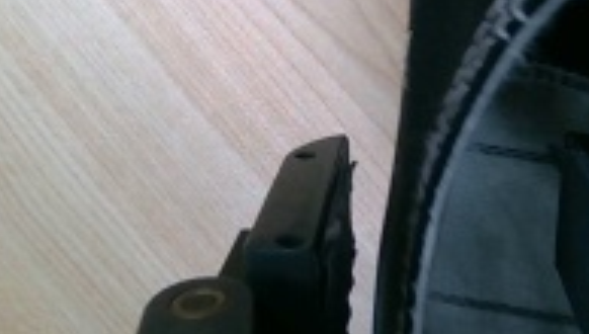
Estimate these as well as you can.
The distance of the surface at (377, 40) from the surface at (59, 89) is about 7.7cm.
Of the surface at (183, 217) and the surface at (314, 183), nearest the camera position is the surface at (314, 183).
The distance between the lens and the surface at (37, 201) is 17.0cm.
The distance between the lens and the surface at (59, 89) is 16.4cm.
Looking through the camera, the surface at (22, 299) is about 17.5cm away.
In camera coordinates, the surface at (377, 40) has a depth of 13.9cm.
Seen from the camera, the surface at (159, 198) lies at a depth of 16.0cm.
